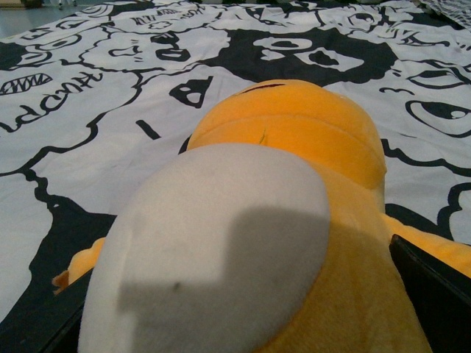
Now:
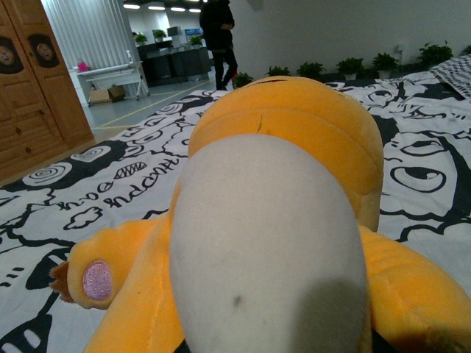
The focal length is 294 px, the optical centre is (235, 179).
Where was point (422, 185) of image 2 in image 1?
[448, 127]
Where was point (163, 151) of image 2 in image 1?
[81, 61]
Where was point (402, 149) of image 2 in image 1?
[409, 79]
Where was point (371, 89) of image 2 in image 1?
[351, 10]
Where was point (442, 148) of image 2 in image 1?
[460, 80]
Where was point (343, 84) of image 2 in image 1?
[315, 5]
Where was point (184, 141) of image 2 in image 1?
[112, 51]
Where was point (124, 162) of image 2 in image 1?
[16, 73]
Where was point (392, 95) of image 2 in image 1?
[375, 20]
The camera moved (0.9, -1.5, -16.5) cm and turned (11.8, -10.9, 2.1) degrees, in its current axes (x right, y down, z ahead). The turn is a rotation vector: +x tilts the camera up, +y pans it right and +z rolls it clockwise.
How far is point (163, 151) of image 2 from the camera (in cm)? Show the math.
In image 1: (81, 61)
Lens distortion: small
With the camera's turn undone = (81, 61) rotated by (-11.8, 10.9, -2.1) degrees = (150, 137)
Shift in y = 137 - 151 = -14 px
Pixels from centre = 137 - 179 = -42 px
Depth = (focal length · move down - pixels from centre · move ahead) / shift = (294 · (-1.5) - (-42) · (-16.5)) / (-14) = (-441 - 693) / (-14) = -1134 / (-14) = 81.0 cm
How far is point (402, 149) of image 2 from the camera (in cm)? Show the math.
In image 1: (409, 79)
Lens distortion: small
With the camera's turn undone = (409, 79) rotated by (-11.8, 10.9, -2.1) degrees = (479, 126)
Shift in x = 479 - 402 = 77 px
Pixels from centre = 479 - 235 = 244 px
Depth = (focal length · move right - pixels from centre · move ahead) / shift = (294 · 0.9 - 244 · (-16.5)) / 77 = (264.6 - (-4026)) / 77 = 4290.6 / 77 = 55.7 cm
